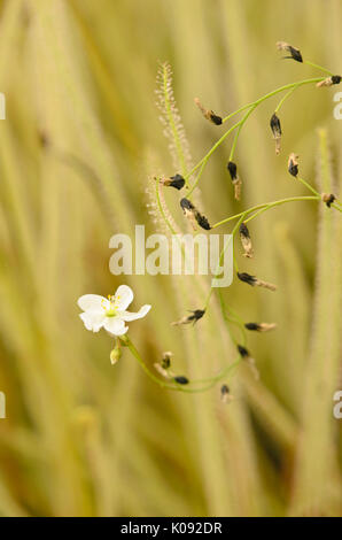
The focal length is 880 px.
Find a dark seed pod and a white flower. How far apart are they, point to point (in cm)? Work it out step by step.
Dark seed pod: at (276, 131), depth ≈ 20.6 cm
White flower: at (109, 311), depth ≈ 21.9 cm
Difference across the image ≈ 5.8 cm
Depth difference = 21.9 - 20.6 = 1.3 cm
Total distance = √(difference across the image² + depth difference²) = √(5.8² + 1.3²) = 5.9 cm
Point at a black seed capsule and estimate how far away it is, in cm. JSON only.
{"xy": [191, 317], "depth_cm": 21.1}
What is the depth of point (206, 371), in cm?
26.2
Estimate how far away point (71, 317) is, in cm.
32.6
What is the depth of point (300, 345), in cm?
32.1
